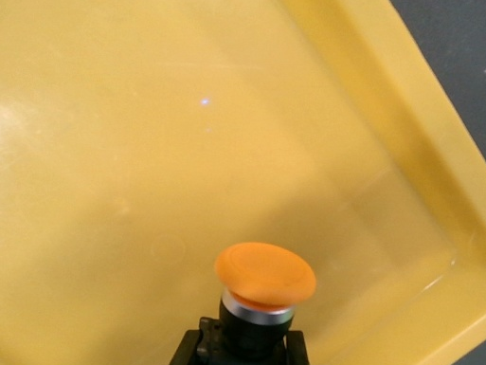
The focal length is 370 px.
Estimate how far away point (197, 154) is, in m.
0.164
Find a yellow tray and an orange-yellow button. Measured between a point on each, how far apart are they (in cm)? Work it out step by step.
Yellow tray: pixel (138, 136), depth ≈ 15.8 cm
Orange-yellow button: pixel (267, 277), depth ≈ 13.6 cm
Gap in the image plane ≈ 8.0 cm
Depth gap = 15.8 − 13.6 = 2.2 cm
Total distance = √(gap in the image plane² + depth gap²) = √(8.0² + 2.2²) = 8.3 cm
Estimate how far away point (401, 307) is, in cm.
20.7
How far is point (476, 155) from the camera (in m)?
0.152
